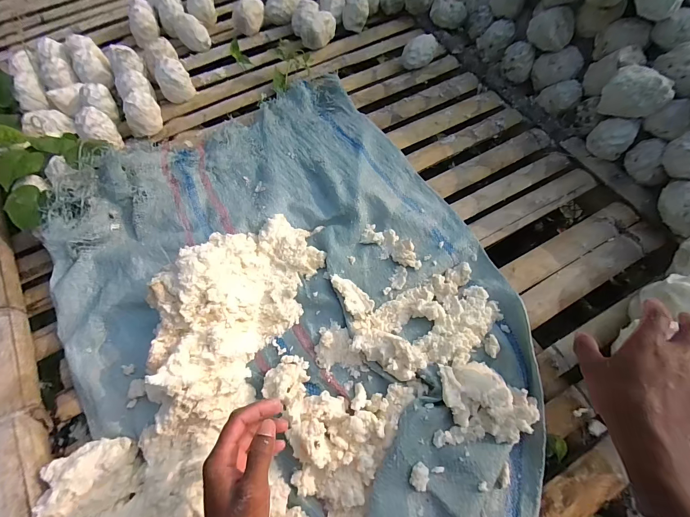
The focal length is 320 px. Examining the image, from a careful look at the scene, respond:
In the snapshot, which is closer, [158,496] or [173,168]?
[158,496]

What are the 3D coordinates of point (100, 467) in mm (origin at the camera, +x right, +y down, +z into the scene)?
(-300, 257, 393)

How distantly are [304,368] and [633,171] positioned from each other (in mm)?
663

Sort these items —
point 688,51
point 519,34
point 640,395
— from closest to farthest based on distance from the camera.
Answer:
point 640,395
point 688,51
point 519,34

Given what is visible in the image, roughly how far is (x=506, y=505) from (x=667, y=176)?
0.581m

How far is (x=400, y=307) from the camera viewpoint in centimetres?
50.7

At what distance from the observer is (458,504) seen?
1.262 ft

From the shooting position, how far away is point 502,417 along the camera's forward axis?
41.9 centimetres

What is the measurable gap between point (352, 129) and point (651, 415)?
1.984 ft

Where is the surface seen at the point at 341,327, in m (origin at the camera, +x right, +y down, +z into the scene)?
(-0.005, 0.107, 0.497)

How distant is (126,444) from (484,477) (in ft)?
1.512

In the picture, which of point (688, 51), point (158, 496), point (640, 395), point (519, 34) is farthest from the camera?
point (519, 34)

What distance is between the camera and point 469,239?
0.543 metres

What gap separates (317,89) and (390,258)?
0.412m

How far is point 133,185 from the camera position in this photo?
0.557m

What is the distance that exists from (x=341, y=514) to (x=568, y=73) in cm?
85.6

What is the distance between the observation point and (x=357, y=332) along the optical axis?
0.473 meters

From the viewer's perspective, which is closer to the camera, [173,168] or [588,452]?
[588,452]

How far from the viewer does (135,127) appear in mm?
653

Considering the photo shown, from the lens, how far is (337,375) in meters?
0.471

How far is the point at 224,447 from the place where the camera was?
306 millimetres

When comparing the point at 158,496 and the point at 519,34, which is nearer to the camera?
the point at 158,496

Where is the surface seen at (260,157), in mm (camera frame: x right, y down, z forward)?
(-167, -201, 635)
